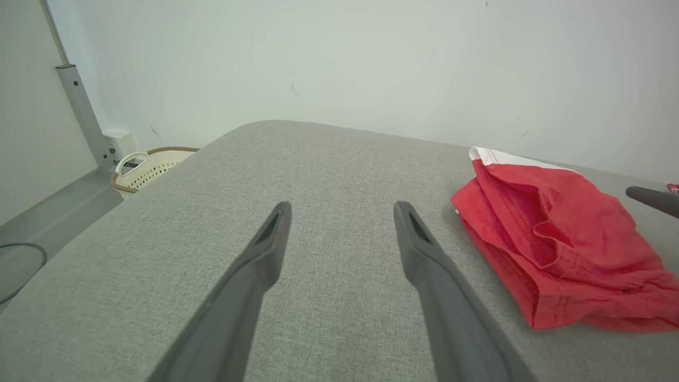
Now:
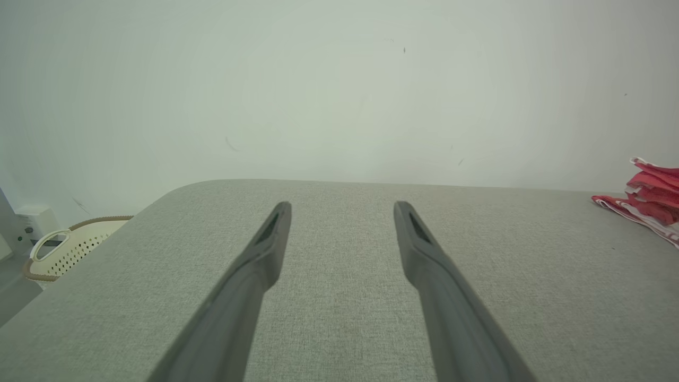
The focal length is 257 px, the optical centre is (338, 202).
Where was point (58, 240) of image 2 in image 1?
[135, 163]
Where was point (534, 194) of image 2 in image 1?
[604, 173]
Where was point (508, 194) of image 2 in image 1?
[576, 168]
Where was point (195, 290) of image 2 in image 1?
[276, 199]
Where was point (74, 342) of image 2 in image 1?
[180, 222]
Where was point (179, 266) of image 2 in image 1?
[260, 179]
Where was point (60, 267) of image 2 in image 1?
[139, 184]
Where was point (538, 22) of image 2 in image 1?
out of view
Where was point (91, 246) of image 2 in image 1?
[163, 171]
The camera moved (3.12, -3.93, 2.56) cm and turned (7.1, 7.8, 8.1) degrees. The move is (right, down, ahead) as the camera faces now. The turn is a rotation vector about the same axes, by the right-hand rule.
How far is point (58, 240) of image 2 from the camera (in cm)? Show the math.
Same point in image 1: (135, 163)
Lens distortion: too large to triangulate
Depth ≈ 60.9 cm
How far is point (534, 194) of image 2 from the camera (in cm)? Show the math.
Same point in image 1: (604, 173)
Lens distortion: too large to triangulate
Depth ≈ 43.9 cm
